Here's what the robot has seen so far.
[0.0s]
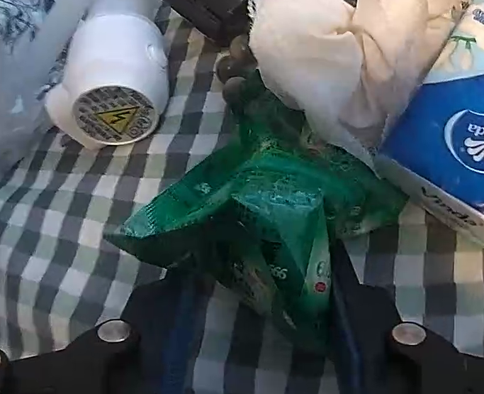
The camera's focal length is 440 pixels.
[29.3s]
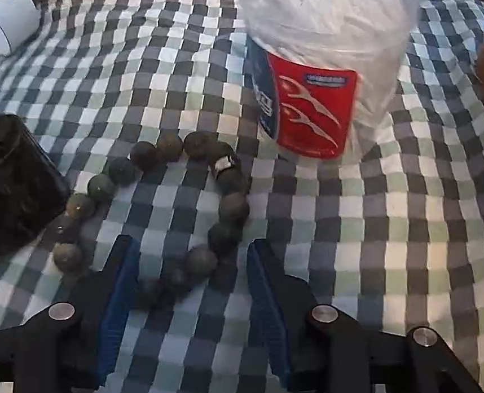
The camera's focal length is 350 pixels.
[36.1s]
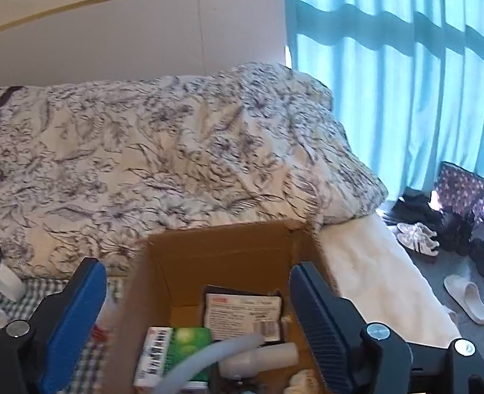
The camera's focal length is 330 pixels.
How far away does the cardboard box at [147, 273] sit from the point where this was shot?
40.1 cm.
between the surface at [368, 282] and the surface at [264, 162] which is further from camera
I think the surface at [264, 162].
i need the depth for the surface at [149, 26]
Roughly 108.3 cm.
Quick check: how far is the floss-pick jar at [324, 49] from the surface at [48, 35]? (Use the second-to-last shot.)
Close to 20.2 cm.
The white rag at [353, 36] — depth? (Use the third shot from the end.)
About 11.1 cm.
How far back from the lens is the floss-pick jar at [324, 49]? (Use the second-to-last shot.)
I'd say 9.3 cm.
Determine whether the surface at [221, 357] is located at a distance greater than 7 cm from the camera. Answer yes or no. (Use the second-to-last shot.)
yes
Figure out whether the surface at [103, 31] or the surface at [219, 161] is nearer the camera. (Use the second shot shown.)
I'd say the surface at [219, 161].
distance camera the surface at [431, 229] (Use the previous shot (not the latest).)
Roughly 12.3 cm.
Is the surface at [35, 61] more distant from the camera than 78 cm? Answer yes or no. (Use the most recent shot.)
yes
